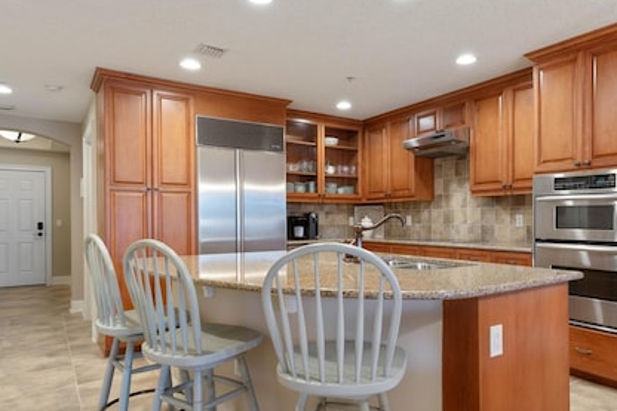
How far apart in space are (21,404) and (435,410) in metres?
2.55

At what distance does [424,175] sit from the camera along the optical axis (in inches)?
194

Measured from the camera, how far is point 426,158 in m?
4.93

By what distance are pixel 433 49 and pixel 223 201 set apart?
2275 millimetres

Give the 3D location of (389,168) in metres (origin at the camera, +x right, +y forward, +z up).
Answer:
(0.95, 5.17, 0.42)

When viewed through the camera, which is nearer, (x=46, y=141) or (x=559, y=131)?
(x=559, y=131)

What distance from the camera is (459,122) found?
4.32 m

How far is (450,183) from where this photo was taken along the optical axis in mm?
4786

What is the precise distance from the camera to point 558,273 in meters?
1.77

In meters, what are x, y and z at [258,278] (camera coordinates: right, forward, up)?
(-0.19, 1.79, -0.29)

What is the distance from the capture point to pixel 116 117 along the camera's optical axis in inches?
154

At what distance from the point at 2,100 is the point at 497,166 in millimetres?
4875

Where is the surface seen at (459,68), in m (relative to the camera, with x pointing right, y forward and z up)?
(1.26, 3.71, 1.13)

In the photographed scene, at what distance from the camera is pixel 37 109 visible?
517 centimetres

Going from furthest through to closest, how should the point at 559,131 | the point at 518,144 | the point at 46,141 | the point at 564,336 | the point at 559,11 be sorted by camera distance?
the point at 46,141
the point at 518,144
the point at 559,131
the point at 559,11
the point at 564,336

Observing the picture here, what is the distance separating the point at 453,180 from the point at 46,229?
6.96 metres

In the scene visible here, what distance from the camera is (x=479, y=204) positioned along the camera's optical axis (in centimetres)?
440

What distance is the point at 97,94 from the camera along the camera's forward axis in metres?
4.20

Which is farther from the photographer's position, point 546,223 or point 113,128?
point 113,128

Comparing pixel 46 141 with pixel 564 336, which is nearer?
pixel 564 336

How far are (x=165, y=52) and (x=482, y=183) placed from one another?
281 centimetres

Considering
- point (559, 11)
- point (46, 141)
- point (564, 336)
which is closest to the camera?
point (564, 336)

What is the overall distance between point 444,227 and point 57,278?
22.3 ft
